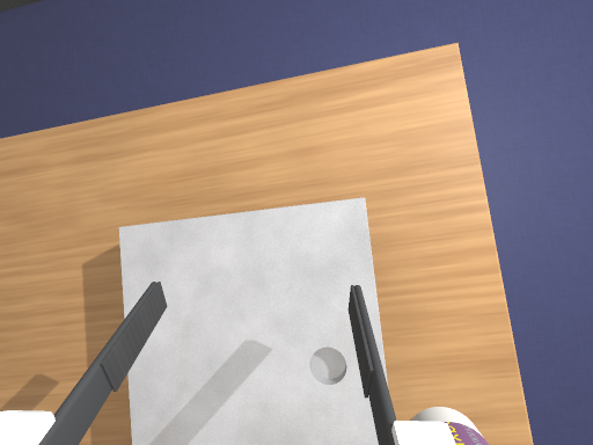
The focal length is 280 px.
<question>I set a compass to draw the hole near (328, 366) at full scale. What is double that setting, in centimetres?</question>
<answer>2.0</answer>
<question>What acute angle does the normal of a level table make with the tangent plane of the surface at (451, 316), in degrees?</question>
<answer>90</answer>
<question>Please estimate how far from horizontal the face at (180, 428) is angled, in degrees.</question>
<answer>0</answer>
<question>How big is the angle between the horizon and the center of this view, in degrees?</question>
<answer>82</answer>
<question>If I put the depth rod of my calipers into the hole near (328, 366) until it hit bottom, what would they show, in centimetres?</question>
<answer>0.7</answer>
